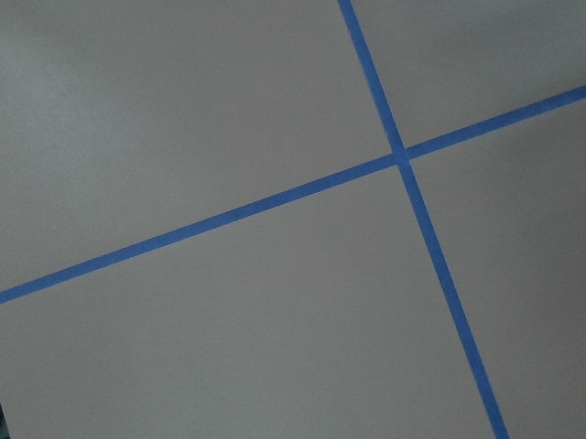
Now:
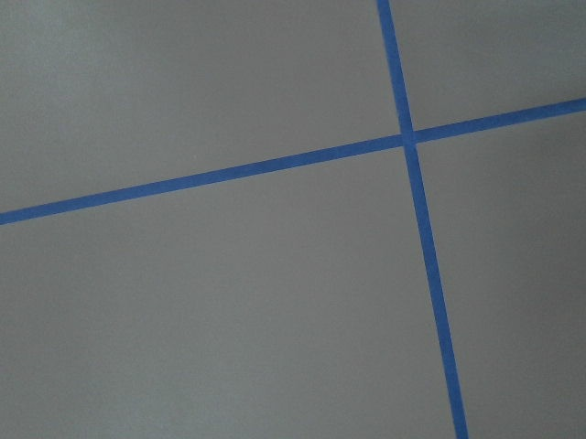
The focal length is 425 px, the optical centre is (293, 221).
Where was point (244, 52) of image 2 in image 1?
[231, 98]
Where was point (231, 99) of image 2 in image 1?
[223, 144]
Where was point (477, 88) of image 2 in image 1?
[460, 98]
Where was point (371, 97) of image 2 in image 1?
[358, 122]
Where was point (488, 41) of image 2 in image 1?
[462, 53]
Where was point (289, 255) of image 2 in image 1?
[301, 287]
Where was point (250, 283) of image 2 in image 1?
[266, 321]
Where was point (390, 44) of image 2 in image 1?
[368, 70]
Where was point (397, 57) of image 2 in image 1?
[377, 81]
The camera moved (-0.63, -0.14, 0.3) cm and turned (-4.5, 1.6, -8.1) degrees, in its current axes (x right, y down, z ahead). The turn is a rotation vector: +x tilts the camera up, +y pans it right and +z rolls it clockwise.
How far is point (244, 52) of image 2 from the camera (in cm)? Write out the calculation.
In image 1: (231, 98)
Lens distortion: small
Without the rotation = (231, 98) rotated by (4.5, -1.6, 8.1) degrees = (238, 52)
Parallax in x = 238 − 244 = -6 px, too small to triangulate
Depth ≈ 34.8 cm
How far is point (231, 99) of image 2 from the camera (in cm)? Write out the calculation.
In image 1: (223, 144)
Lens distortion: small
Without the rotation = (223, 144) rotated by (4.5, -1.6, 8.1) degrees = (224, 98)
Parallax in x = 224 − 231 = -7 px, too small to triangulate
Depth ≈ 35.1 cm
